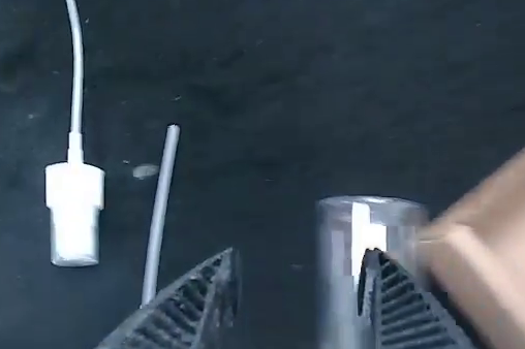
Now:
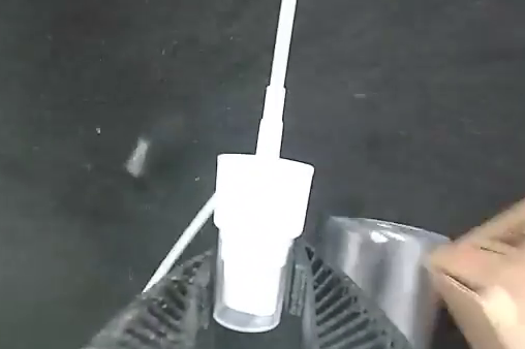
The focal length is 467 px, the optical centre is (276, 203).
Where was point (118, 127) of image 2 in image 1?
[143, 156]
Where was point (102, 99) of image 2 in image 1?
[130, 135]
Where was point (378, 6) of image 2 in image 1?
[344, 41]
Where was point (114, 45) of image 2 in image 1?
[137, 94]
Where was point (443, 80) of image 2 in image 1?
[406, 89]
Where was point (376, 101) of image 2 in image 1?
[353, 112]
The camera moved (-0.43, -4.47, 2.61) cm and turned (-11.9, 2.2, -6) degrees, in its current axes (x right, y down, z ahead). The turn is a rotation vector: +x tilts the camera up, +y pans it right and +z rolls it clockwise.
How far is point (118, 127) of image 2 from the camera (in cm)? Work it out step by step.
Same point in image 1: (143, 156)
Lens distortion: small
Corrected for the turn = (143, 156) rotated by (11.9, -2.2, 6) degrees = (128, 38)
Parallax in y = 38 − 127 = -89 px
Pixels from centre = 38 − 203 = -165 px
Depth = (focal length × move down − pixels from centre × move ahead) / parallax = (467 × (-4.47) − (-165) × 2.61) / (-89) = (-2087.49 − (-430.65)) / (-89) = -1656.84 / (-89) = 18.6 cm
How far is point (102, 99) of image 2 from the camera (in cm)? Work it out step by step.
Same point in image 1: (130, 135)
Lens distortion: small
Corrected for the turn = (130, 135) rotated by (11.9, -2.2, 6) degrees = (115, 12)
Parallax in y = 12 − 99 = -87 px
Pixels from centre = 12 − 203 = -191 px
Depth = (focal length × move down − pixels from centre × move ahead) / parallax = (467 × (-4.47) − (-191) × 2.61) / (-87) = (-2087.49 − (-498.51)) / (-87) = -1588.98 / (-87) = 18.3 cm
